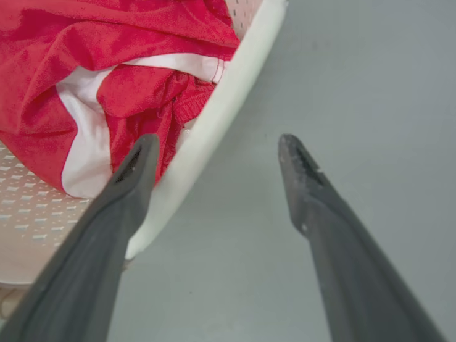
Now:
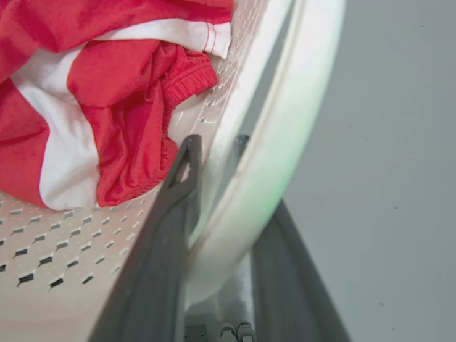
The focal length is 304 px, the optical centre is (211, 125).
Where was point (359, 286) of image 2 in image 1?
out of view
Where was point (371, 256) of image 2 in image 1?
out of view
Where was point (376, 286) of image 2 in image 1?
out of view
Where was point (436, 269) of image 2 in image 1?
out of view
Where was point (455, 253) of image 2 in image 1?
out of view
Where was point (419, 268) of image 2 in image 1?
out of view
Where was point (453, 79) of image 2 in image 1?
out of view
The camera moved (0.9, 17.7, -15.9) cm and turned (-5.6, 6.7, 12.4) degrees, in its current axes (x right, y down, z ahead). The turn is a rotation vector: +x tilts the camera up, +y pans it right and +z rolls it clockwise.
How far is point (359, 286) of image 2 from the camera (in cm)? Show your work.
Same point in image 1: out of view, so can't triangulate
Estimated depth ~ 37.8 cm
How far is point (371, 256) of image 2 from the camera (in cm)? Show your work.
Same point in image 1: out of view, so can't triangulate
Estimated depth ~ 37.9 cm
